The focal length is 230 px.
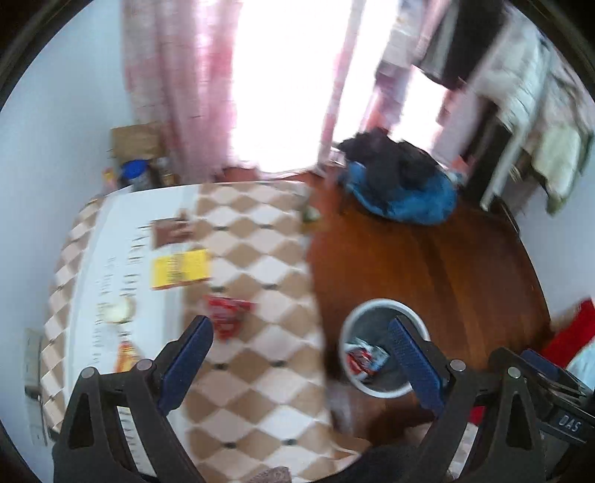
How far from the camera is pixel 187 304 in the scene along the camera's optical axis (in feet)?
1.02

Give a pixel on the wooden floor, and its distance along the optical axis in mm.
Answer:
[428,260], 967 mm

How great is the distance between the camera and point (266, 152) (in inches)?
37.53

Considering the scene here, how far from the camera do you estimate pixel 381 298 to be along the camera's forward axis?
0.84 m

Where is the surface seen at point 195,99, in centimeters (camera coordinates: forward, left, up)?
(64.1, 38.5, 56.1)

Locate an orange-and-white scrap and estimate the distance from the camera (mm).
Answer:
[125, 355], 233 mm

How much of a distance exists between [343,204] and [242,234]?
2.254ft

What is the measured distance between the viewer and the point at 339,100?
783mm

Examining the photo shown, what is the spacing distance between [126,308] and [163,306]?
0.07 metres

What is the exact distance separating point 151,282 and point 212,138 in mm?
785

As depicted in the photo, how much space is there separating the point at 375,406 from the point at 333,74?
1.23 metres

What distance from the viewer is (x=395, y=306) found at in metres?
0.54

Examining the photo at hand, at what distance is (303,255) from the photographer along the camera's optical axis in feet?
1.28

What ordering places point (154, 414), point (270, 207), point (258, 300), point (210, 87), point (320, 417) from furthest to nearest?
point (210, 87) → point (270, 207) → point (258, 300) → point (320, 417) → point (154, 414)

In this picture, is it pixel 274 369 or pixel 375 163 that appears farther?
pixel 375 163

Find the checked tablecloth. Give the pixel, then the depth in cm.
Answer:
[260,372], 27.5 cm

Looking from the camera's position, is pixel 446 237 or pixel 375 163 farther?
pixel 446 237

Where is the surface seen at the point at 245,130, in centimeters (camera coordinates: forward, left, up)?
(92.4, 24.9, 55.7)

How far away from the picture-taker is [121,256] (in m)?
0.33

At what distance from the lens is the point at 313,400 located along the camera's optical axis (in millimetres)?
263
